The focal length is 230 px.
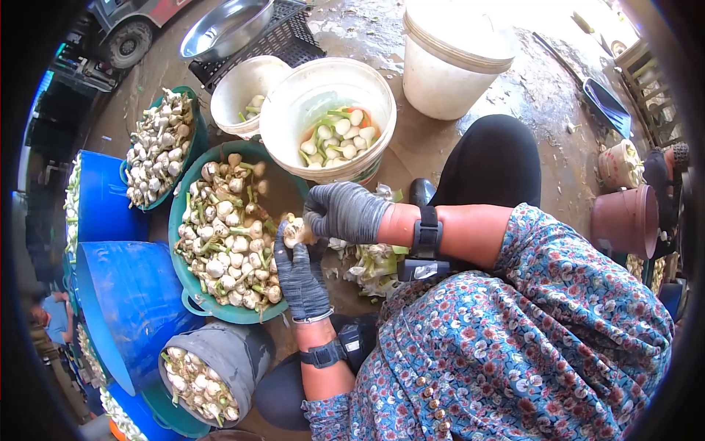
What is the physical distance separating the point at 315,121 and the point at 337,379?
0.673 meters

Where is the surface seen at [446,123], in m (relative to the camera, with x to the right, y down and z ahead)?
(0.307, -0.339, 0.655)

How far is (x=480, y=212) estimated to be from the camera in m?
0.260

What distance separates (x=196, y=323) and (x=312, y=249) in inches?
28.55

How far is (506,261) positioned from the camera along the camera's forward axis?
24.0 cm

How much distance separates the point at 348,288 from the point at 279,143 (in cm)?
48.5

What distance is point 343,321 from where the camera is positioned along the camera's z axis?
67.1cm

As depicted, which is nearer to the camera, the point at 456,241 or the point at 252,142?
the point at 456,241

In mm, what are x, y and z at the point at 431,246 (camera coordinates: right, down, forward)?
(98, 27, 272)

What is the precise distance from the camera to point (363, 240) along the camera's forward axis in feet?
0.948

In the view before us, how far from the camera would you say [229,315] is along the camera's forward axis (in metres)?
0.565

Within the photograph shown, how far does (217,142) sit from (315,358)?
0.885 metres

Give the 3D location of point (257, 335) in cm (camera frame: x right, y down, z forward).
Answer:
(-32.7, 37.3, 64.5)

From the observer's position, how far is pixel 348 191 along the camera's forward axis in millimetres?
288

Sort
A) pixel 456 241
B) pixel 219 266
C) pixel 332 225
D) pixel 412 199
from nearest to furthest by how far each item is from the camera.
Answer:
pixel 456 241, pixel 332 225, pixel 219 266, pixel 412 199

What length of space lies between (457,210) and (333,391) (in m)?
0.325

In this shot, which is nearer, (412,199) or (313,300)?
(313,300)

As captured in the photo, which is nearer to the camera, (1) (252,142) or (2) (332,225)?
(2) (332,225)

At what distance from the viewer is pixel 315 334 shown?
30.9cm

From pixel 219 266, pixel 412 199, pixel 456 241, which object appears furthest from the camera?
pixel 412 199

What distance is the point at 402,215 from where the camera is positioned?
28.0 cm

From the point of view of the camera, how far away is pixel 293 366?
373 mm

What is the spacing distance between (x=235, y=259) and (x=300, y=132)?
415 millimetres
